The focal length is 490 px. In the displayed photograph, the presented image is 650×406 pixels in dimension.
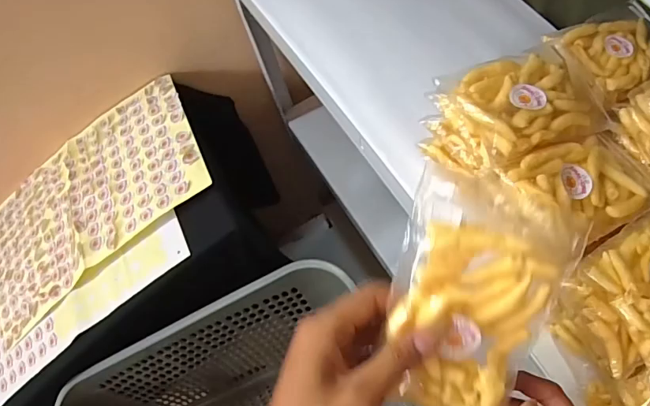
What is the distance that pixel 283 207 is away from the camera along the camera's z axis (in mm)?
1436

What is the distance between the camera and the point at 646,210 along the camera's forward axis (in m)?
0.312

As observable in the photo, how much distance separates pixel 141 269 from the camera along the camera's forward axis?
710 millimetres

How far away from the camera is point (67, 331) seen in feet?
2.296

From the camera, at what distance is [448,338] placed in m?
0.263

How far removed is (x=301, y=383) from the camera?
0.831ft

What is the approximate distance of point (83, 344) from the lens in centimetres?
68.6
